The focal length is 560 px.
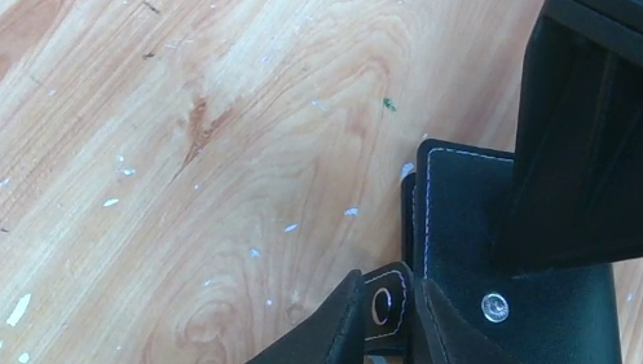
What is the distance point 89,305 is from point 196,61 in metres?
0.085

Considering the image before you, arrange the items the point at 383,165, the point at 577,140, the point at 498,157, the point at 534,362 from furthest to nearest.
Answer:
the point at 383,165
the point at 498,157
the point at 534,362
the point at 577,140

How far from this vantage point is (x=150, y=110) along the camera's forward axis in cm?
18.9

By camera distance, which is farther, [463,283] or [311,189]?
[311,189]

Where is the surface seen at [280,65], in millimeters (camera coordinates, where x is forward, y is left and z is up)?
(203, 14, 41)

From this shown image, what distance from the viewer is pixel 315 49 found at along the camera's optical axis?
0.208 m

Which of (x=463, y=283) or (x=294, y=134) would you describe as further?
(x=294, y=134)

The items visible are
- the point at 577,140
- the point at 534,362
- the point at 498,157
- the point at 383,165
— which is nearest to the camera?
the point at 577,140

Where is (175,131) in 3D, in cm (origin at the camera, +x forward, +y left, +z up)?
(18.8, 4.6, 1.6)

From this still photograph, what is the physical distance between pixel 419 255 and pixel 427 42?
0.095 meters

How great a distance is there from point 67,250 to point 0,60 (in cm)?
6.4

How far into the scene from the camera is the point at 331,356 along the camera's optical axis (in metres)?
0.090

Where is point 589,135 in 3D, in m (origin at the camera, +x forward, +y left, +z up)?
(0.124, -0.062, 0.011)

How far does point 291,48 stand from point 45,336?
0.120 metres

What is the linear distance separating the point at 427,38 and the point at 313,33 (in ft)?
0.147

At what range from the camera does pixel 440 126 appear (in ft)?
0.676

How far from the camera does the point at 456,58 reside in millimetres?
218

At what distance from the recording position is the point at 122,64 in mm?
193

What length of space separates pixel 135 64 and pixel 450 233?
0.117 meters

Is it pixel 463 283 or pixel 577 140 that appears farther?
pixel 463 283

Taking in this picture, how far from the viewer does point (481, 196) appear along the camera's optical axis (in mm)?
169

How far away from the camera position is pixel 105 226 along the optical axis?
17.5 cm

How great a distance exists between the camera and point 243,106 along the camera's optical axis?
0.195 m
